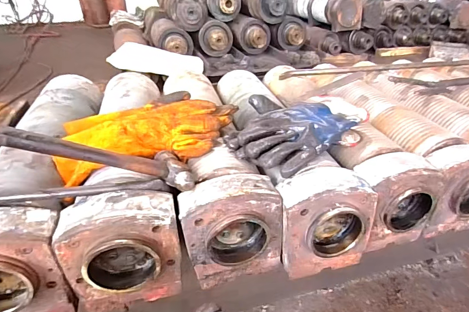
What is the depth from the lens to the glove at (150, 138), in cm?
63.3
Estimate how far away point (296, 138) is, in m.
0.623
